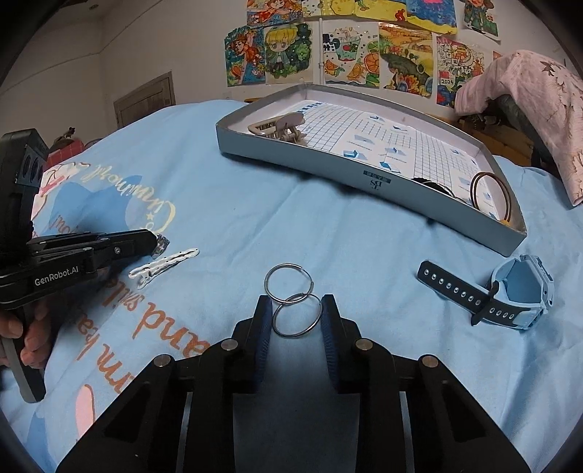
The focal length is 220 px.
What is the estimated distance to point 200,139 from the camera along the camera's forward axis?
26.3 centimetres

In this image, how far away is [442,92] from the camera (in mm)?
684

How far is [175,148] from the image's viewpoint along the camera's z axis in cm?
24.9

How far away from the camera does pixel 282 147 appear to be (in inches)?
7.67

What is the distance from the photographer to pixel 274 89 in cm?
96.7

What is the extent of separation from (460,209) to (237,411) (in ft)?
0.675

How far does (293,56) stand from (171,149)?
1.005 m

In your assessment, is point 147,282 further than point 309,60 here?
No

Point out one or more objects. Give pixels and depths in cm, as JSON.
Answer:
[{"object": "blue blanket", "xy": [233, 203], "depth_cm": 18.9}]

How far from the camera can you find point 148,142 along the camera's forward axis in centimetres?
25.0

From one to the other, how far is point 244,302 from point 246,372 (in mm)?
51

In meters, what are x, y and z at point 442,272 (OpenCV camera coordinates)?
(0.091, 0.017, 0.114)

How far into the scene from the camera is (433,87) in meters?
0.690

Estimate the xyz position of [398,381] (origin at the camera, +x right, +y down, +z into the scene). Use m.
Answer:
(0.037, 0.048, 0.062)

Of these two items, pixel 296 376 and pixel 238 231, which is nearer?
pixel 296 376

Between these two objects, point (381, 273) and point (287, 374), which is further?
point (381, 273)

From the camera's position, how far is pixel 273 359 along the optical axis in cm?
9.5

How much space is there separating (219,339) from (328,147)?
229 mm
